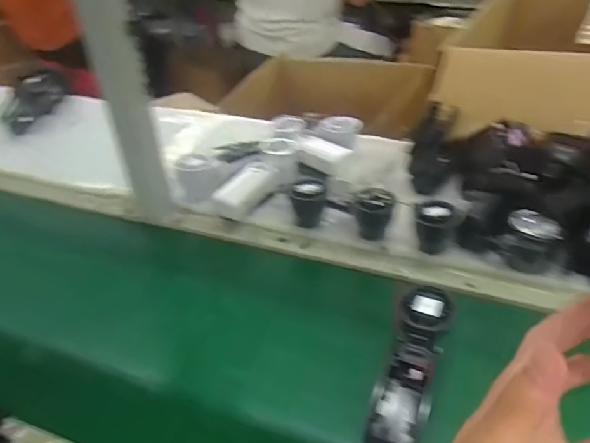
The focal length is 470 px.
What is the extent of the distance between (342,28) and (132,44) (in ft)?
4.458

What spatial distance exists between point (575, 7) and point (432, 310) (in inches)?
35.86

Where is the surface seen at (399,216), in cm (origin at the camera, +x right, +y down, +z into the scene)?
(13.1, -0.7, 59.0)

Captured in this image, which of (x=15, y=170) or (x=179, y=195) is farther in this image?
(x=15, y=170)

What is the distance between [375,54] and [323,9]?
305mm

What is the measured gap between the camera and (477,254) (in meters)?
0.570

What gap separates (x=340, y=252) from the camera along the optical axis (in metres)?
0.614

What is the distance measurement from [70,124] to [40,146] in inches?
2.89

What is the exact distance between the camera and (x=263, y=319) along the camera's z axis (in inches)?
20.63

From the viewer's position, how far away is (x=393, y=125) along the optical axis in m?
1.116

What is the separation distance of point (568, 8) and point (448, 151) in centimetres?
61.7

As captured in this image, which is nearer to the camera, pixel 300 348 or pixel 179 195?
pixel 300 348

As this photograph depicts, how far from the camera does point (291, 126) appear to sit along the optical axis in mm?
766

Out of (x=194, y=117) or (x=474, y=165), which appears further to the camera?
(x=194, y=117)

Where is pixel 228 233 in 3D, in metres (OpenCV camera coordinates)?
(-0.090, 0.016, 0.643)

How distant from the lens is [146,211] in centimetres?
66.8

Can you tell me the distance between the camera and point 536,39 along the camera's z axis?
3.382ft

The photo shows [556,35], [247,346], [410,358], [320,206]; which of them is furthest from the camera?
[556,35]

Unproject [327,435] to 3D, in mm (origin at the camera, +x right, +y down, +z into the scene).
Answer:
(35, 228, 503)

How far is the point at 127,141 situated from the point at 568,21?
0.964m

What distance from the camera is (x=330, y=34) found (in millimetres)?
1765

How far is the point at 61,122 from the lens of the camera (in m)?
0.933

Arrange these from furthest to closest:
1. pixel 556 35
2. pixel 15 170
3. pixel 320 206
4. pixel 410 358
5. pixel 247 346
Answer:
pixel 556 35 > pixel 15 170 > pixel 320 206 > pixel 247 346 > pixel 410 358
